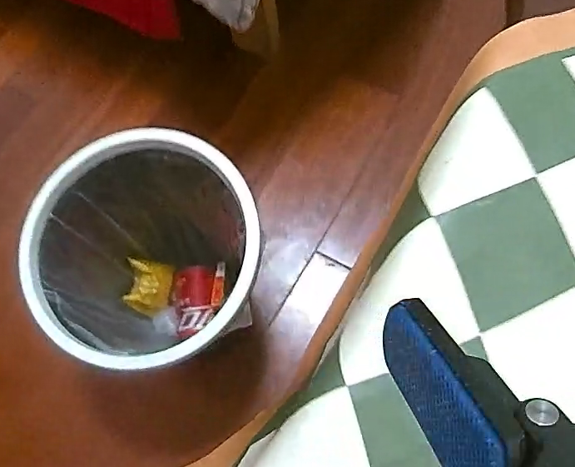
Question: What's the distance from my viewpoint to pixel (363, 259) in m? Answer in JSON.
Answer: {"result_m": 0.424}

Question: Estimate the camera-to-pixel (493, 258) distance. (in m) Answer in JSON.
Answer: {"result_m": 0.288}

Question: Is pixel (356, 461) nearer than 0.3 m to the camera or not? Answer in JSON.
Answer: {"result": true}

